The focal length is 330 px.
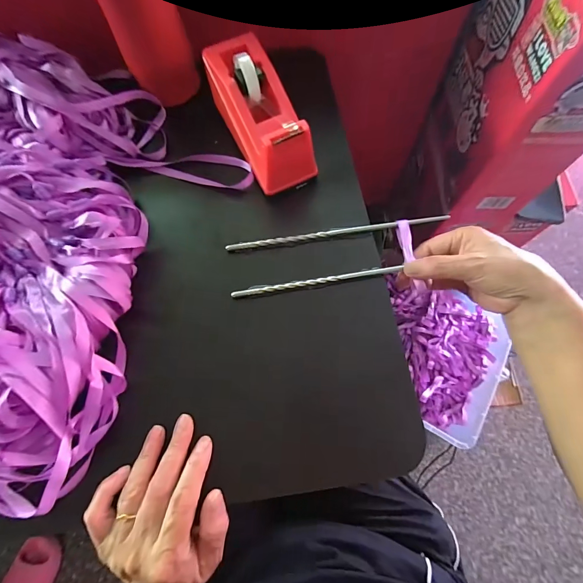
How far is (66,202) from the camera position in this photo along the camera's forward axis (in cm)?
30.7

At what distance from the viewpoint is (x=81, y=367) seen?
254mm

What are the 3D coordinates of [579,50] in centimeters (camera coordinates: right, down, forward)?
(24.5, -20.6, 28.0)

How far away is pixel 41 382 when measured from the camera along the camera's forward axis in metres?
0.25

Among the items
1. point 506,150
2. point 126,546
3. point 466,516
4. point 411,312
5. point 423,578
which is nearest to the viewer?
point 126,546

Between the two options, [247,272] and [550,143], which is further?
[550,143]

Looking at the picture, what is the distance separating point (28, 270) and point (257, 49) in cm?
30.2

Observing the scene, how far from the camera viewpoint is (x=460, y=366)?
628 millimetres

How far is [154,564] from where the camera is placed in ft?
0.73

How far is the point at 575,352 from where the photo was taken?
27.0 centimetres

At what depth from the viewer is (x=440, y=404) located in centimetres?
62.7

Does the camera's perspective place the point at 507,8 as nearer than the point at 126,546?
No

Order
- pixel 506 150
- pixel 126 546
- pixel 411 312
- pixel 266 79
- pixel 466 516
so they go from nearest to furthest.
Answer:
pixel 126 546, pixel 266 79, pixel 506 150, pixel 411 312, pixel 466 516

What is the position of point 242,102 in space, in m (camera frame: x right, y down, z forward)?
(-0.046, -0.180, 0.313)

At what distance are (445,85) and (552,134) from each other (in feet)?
0.75

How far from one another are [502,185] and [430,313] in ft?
0.86

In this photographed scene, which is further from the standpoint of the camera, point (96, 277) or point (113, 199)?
point (113, 199)

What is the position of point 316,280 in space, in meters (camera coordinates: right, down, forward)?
(0.023, -0.010, 0.309)

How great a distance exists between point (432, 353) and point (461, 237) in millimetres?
362

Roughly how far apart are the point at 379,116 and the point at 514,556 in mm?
1133

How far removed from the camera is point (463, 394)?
2.100 feet

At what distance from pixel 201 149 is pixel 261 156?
0.24m

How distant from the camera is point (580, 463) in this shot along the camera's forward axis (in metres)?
0.28
